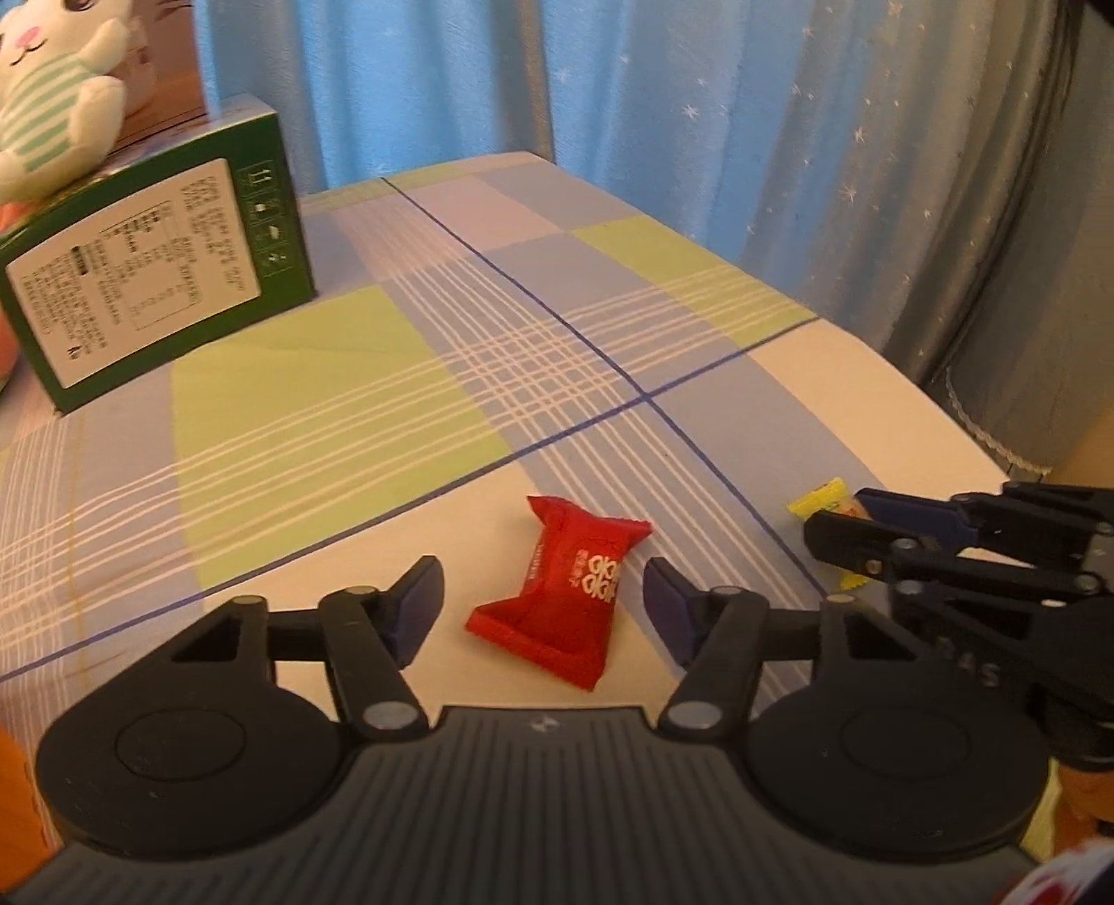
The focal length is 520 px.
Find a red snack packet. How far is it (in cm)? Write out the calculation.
Location: (558, 624)
Opposite edges: (528, 659), (598, 516)
Span in pixels = √((598 − 528)² + (659 − 516)²) = 159 px
True span ≈ 5.4 cm
Depth = focal length × true span ÷ span in pixels = 520 × 5.4 ÷ 159 = 17.7 cm
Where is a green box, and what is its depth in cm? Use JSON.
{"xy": [179, 243], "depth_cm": 22.6}
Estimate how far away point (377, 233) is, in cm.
37.0
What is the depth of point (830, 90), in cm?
57.7
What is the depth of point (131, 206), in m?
0.194
